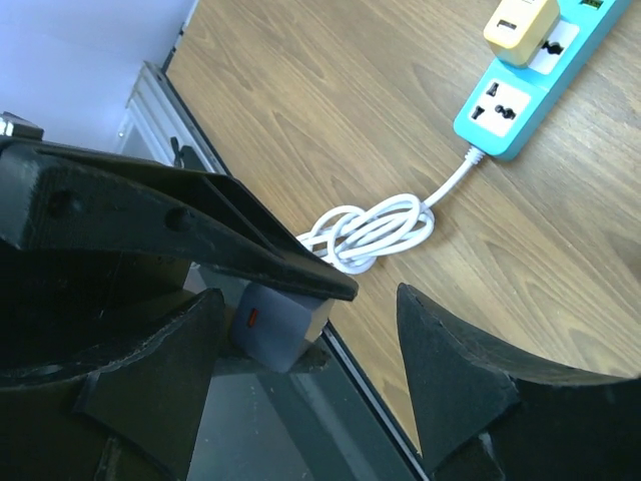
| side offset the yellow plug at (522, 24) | right: 129 mm |
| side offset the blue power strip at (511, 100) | right: 144 mm |
